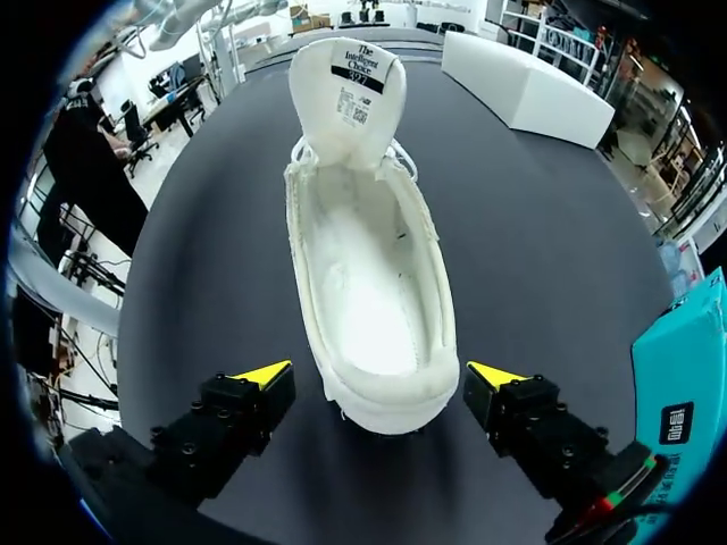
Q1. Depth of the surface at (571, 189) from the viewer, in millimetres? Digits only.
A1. 269

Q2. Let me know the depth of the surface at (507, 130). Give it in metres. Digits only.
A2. 0.326

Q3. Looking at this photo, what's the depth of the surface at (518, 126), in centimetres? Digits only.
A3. 32.2

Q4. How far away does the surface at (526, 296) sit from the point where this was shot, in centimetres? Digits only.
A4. 19.9

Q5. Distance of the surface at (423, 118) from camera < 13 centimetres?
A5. no

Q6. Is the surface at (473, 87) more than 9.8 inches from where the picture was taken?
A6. yes

